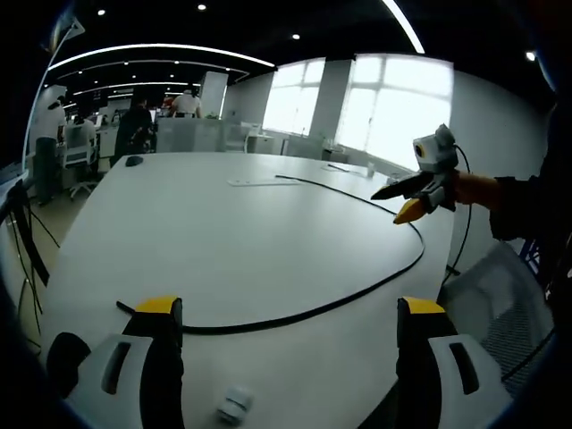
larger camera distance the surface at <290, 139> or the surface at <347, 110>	the surface at <290, 139>
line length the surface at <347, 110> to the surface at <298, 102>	1.31 metres
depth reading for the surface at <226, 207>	0.42 metres
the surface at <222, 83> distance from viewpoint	4.98 metres
